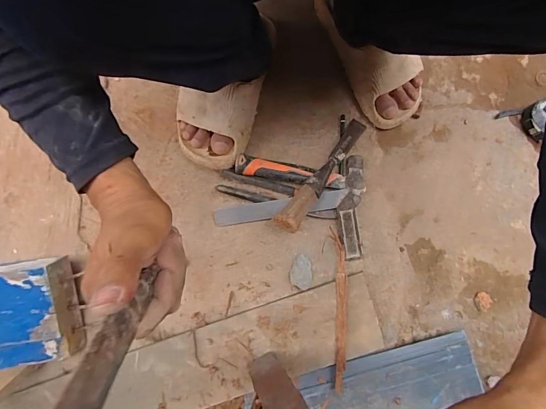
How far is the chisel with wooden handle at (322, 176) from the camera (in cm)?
55.3
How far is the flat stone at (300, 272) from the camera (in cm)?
53.0
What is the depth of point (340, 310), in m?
0.507
